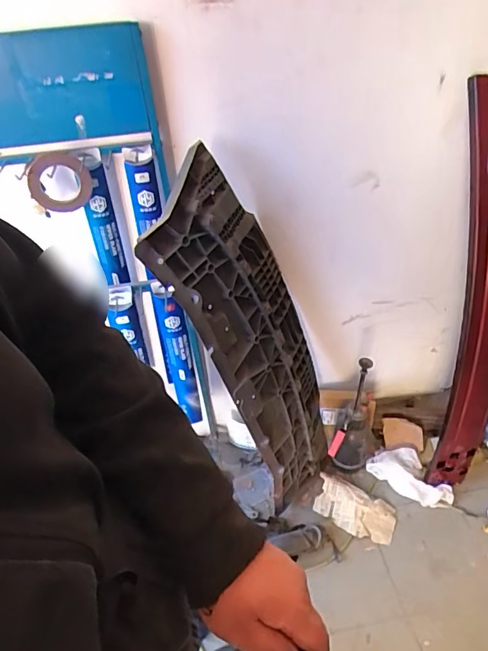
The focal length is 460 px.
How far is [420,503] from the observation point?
1.48 meters

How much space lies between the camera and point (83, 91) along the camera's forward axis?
0.87 m

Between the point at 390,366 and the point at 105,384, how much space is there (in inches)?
57.73

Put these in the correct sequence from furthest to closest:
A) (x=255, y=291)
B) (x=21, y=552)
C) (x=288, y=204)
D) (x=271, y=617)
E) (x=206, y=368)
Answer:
1. (x=206, y=368)
2. (x=288, y=204)
3. (x=255, y=291)
4. (x=271, y=617)
5. (x=21, y=552)

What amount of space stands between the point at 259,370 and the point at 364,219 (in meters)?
0.50

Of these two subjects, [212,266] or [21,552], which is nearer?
[21,552]

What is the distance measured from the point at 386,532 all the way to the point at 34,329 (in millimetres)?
1382

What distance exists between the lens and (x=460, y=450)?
145.0cm

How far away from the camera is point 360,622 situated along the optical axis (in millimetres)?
1289

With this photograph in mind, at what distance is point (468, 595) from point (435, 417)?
1.779ft

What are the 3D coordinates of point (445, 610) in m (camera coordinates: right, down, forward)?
(0.589, 0.836, 1.335)

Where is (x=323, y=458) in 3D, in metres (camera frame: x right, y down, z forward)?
(0.272, 0.455, 1.563)

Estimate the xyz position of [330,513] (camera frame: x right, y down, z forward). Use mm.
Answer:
(281, 607, 1471)

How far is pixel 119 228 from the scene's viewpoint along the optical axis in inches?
41.58

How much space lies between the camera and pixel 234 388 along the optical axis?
114.2 cm

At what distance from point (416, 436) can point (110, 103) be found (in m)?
1.42

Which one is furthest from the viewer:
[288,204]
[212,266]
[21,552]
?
[288,204]

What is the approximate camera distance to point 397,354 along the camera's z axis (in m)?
1.66

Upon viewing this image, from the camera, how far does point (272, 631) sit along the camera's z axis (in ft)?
1.22

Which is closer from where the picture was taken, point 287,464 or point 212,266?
point 212,266

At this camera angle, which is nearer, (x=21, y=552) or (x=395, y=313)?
(x=21, y=552)

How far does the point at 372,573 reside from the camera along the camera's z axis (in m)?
1.36

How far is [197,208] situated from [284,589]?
0.74m
